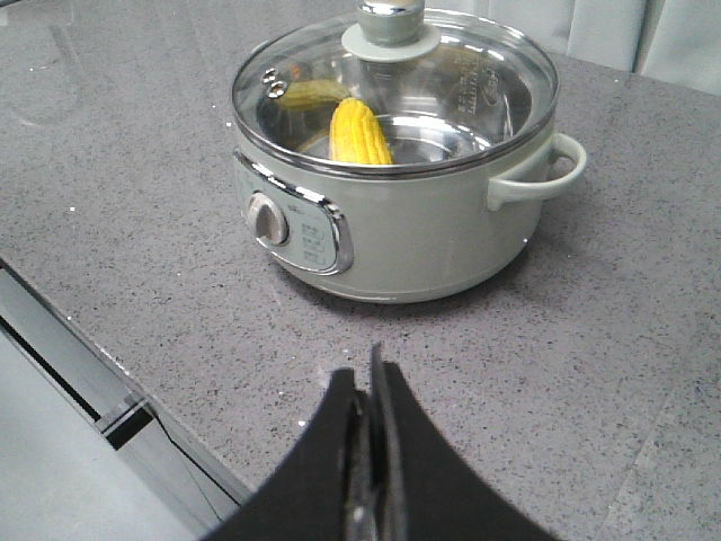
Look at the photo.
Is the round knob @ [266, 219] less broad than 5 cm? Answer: yes
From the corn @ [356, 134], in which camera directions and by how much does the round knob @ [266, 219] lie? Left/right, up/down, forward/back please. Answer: 6.2 cm to the left, 7.2 cm down and 6.2 cm back
